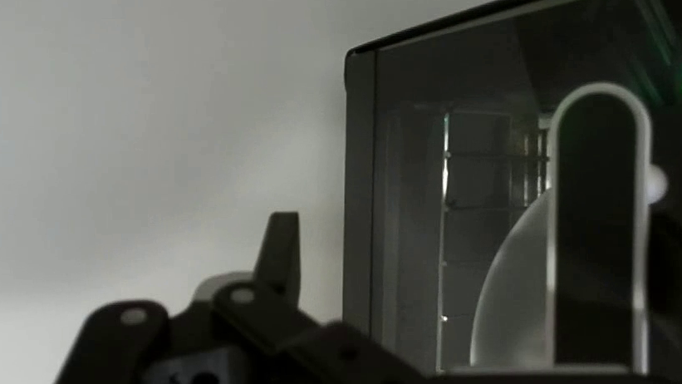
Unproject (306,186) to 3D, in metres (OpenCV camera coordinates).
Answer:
(-0.019, -0.003, 0.333)

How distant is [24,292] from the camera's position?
0.915 ft

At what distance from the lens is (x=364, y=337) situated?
0.10m

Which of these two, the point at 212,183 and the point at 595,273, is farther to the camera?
the point at 212,183

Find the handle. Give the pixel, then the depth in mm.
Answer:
(599, 227), 159 mm

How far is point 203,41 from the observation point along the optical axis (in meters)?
0.31

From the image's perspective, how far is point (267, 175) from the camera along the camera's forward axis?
1.060 feet

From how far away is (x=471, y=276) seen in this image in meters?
0.27

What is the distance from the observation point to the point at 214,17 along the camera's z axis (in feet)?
1.01

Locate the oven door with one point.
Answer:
(463, 193)

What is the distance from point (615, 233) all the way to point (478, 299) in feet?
0.38

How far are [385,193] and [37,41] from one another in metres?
0.18

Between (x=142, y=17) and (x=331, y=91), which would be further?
(x=331, y=91)

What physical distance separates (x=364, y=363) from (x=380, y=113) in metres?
0.23

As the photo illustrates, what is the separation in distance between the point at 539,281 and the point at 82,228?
20.8 centimetres

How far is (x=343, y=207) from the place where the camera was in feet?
1.12

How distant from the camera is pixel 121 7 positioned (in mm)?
290

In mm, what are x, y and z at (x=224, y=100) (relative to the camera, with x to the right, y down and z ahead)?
(-60, -47, 312)
